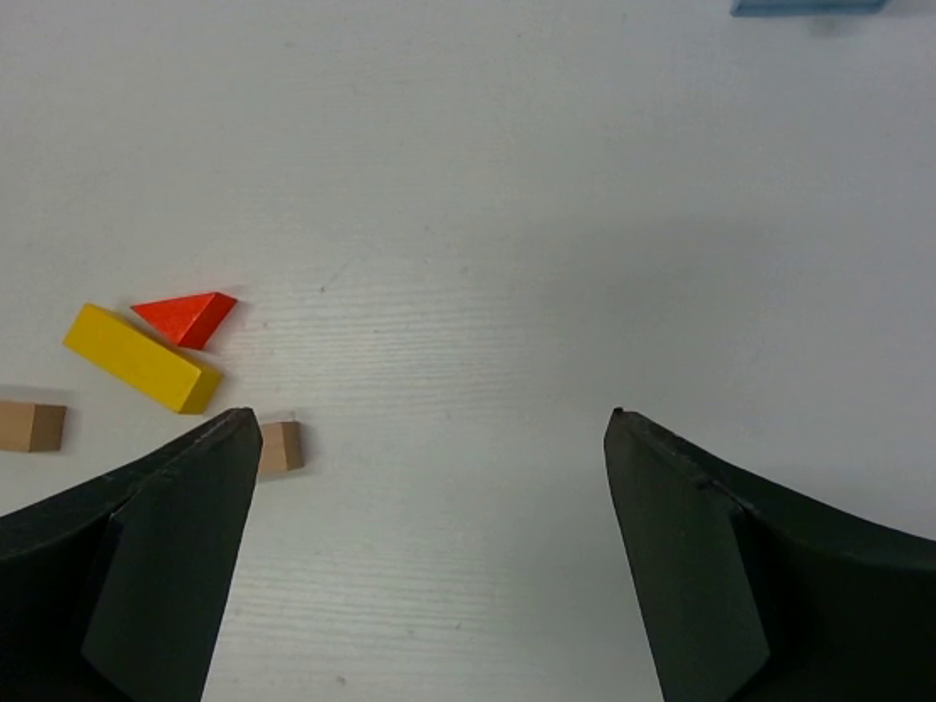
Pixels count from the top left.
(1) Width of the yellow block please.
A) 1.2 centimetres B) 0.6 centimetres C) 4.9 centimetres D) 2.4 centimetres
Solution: D)
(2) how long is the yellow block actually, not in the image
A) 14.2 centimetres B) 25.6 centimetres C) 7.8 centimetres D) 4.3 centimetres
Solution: C)
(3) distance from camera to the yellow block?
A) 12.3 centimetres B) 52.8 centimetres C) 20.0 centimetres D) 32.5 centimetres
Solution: D)
